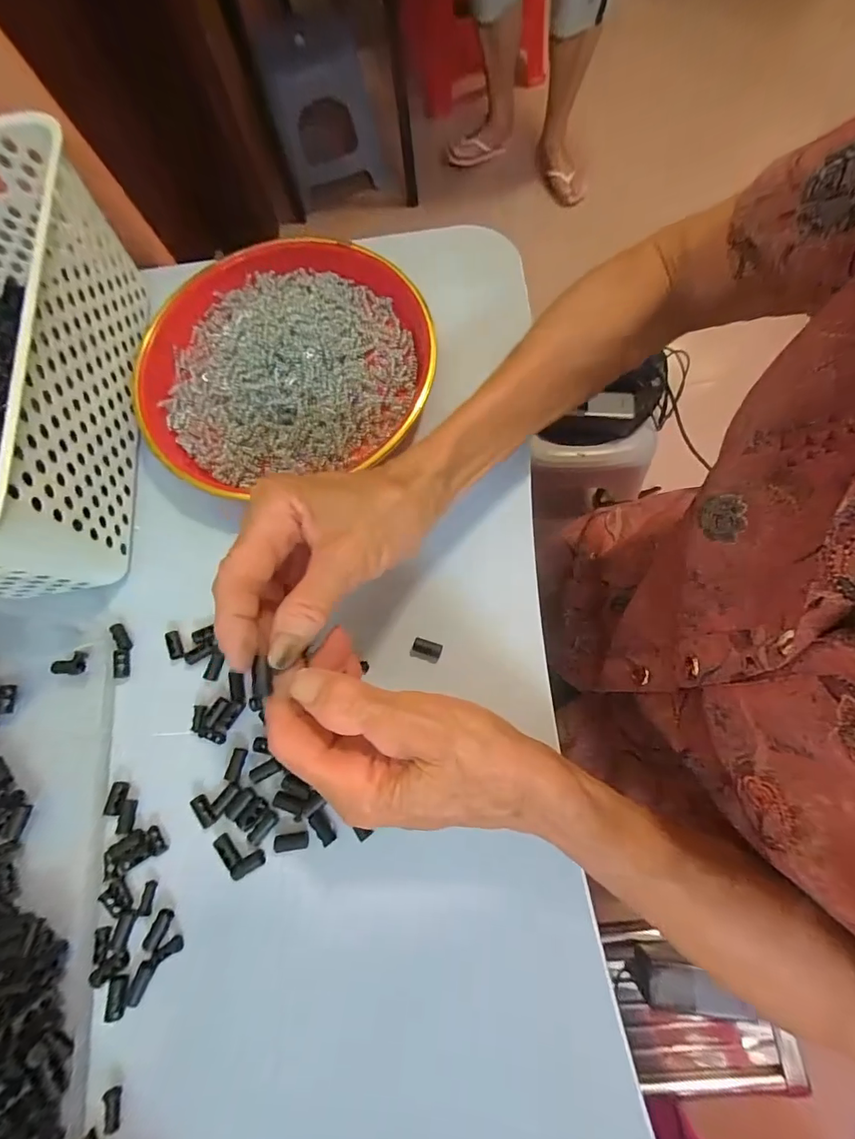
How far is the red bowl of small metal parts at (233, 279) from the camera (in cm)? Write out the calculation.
Opposite edges: (134, 365), (436, 365)
Physical size ≈ 22.6 cm
Apparent size = 436 - 134 = 302 px
Focal length ≈ 460 px
Depth = focal length × physical size / apparent size = 460 × 22.6 / 302 = 34.4 cm
